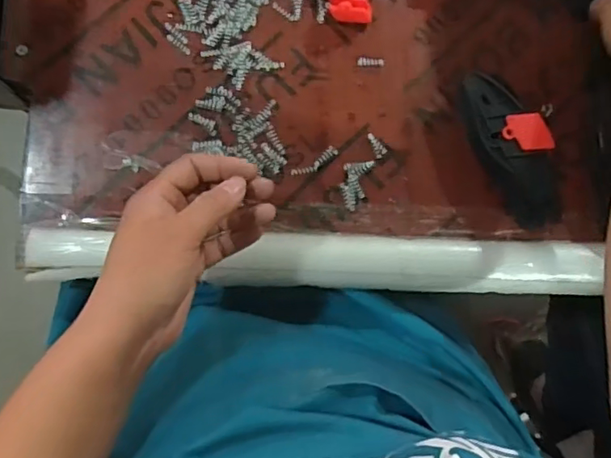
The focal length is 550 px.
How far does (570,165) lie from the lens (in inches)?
19.14

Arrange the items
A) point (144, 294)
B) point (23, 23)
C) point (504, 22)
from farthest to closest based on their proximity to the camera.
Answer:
point (504, 22), point (23, 23), point (144, 294)

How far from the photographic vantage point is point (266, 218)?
366 millimetres

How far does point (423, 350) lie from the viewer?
478 millimetres

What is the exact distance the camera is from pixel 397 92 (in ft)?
1.56

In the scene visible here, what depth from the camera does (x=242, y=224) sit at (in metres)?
0.38

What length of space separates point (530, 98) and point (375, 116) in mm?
144

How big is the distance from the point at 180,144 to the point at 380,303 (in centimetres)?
21.9

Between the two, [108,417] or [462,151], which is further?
[462,151]

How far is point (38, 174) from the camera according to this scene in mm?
433

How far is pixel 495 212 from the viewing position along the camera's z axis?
18.83 inches

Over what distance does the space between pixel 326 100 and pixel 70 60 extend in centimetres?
21.1

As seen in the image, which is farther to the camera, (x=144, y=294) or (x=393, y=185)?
(x=393, y=185)

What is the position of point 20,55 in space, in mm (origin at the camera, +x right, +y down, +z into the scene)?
(-229, -140, 441)

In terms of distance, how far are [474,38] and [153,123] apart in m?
0.29

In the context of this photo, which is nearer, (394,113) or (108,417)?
(108,417)

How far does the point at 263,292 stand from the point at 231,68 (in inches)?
7.55

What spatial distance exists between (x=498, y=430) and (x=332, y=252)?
0.18 meters

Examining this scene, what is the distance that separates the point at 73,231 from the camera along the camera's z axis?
0.45m

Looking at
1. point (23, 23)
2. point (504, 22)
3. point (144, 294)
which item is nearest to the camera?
point (144, 294)

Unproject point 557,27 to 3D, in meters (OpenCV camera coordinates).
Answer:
(0.228, -0.183, 0.489)

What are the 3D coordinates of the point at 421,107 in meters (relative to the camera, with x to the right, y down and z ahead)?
(0.102, -0.107, 0.479)

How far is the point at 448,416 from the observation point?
0.36 meters
